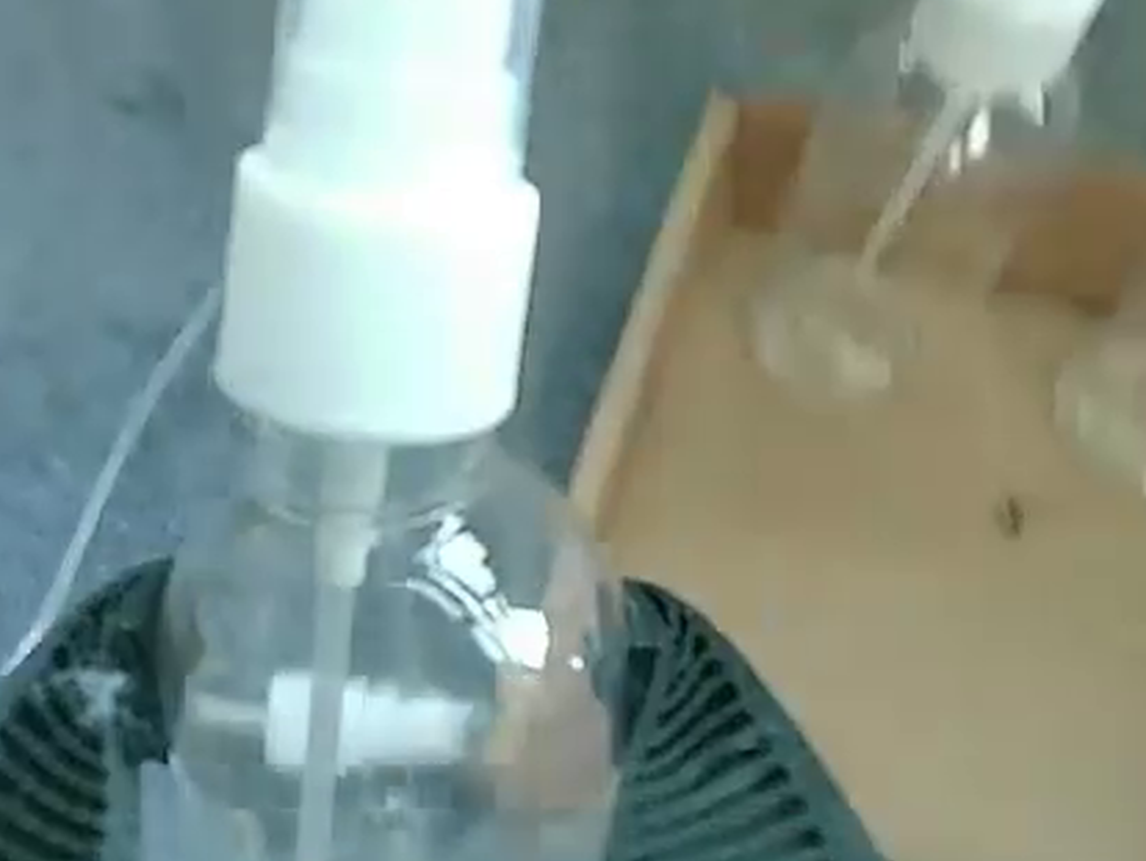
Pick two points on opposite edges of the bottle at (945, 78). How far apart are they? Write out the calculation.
Real size: about 3.6 cm
Edge pixels: (874, 35), (1070, 154)
Size in the image = sqrt((1070 - 874)^2 + (154 - 35)^2) = 229 px
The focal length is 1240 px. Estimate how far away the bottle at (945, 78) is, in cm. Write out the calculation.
Distance = focal length * real size / size in the image = 1240 * 3.6 / 229 = 19.5 cm
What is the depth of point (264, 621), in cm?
9.4
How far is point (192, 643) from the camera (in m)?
0.100
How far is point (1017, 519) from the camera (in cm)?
25.4
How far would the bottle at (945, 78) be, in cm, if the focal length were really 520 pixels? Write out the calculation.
Distance = focal length * real size / size in the image = 520 * 3.6 / 229 = 8.2 cm
